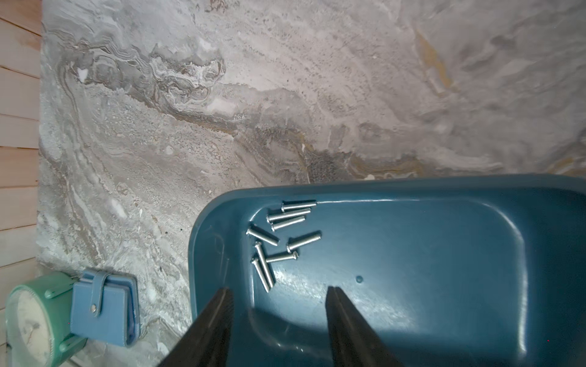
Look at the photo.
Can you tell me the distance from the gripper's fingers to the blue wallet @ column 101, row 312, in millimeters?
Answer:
322
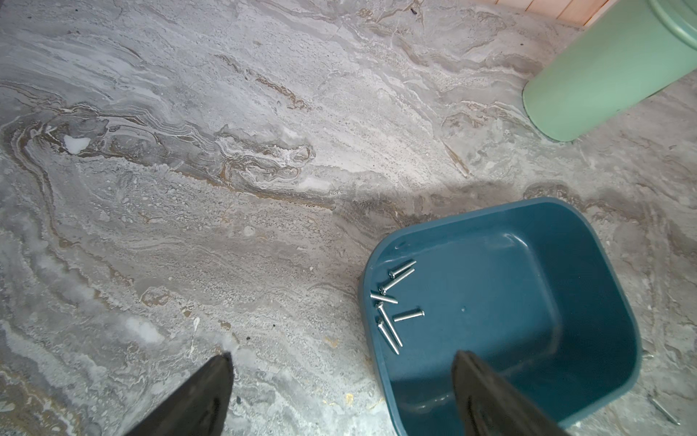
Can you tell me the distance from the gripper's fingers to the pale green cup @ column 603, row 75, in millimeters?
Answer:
396
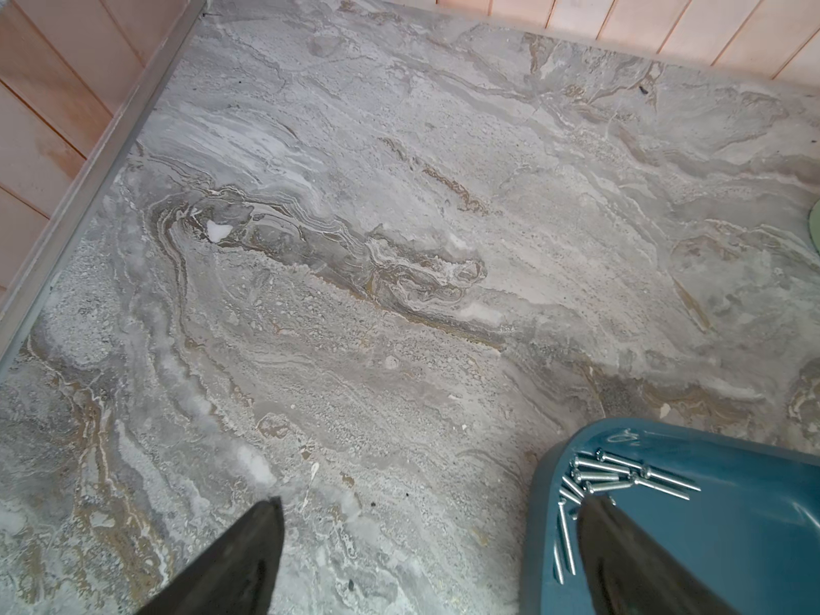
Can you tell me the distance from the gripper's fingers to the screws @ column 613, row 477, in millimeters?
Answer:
206
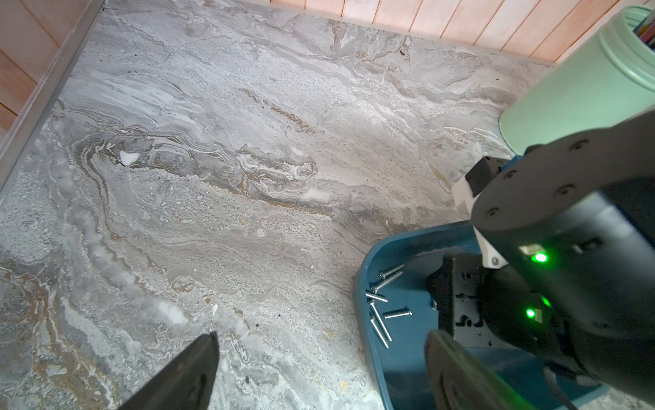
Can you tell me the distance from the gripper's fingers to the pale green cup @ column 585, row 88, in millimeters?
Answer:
410
